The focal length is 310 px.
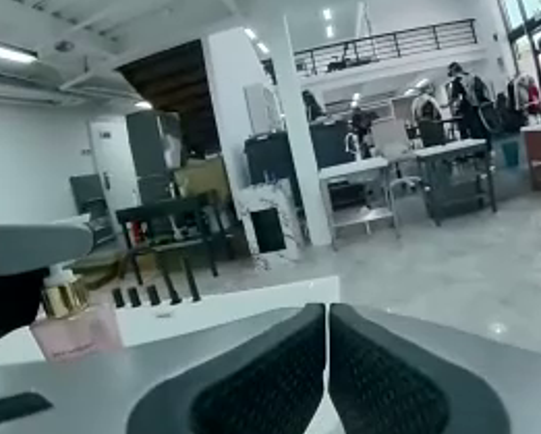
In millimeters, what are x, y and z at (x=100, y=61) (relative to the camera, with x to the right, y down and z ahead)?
(-2271, -1876, 3559)

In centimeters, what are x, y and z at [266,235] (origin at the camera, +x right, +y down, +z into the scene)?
(-4.2, 18.2, 306.6)

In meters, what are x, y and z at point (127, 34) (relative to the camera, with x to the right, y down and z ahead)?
(-1.829, -2.105, 3.302)

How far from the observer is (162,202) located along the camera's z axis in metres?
3.19

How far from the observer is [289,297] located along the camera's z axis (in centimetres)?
117.1

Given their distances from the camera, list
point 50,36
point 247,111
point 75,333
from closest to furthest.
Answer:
point 75,333, point 50,36, point 247,111

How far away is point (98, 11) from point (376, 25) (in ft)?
13.87

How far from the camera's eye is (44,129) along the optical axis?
402.7 cm

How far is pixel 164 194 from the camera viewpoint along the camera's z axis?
386.0 cm

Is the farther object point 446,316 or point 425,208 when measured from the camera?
point 425,208

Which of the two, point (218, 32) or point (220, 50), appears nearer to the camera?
point (218, 32)

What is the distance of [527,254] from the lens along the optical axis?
5.921 ft

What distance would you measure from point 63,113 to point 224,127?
281.7cm

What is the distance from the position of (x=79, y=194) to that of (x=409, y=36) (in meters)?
5.94

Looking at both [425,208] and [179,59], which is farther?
[179,59]

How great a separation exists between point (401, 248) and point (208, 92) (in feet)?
10.92

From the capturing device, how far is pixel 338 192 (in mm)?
3476

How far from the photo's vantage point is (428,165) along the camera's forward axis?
2.91 metres

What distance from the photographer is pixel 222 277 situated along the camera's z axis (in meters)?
3.19

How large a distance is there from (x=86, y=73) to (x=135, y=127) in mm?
951

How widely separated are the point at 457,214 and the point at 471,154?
0.70m

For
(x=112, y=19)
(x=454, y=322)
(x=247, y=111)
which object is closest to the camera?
(x=454, y=322)

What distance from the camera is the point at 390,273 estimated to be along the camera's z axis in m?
2.31
